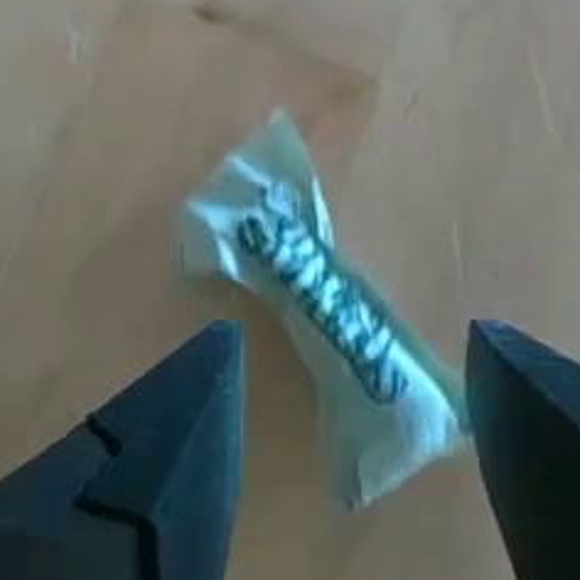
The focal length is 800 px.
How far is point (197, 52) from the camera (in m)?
0.13
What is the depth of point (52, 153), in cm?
12.6
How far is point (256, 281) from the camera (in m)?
0.11
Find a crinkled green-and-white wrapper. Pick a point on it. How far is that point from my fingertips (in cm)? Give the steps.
Where the fingertips would meet: pixel (375, 363), depth ~ 10.9 cm
Crinkled green-and-white wrapper: pixel (256, 215), depth ~ 11.5 cm
Forward = object depth - fingertip depth = 11.5 - 10.9 = 0.6 cm
Right of the fingertips ~ -1.6 cm
Down from the fingertips ~ -2.0 cm
Distance = sqrt(forward**2 + right**2 + down**2) = sqrt(0.6**2 + (-1.6)**2 + (-2.0)**2) = 2.6 cm
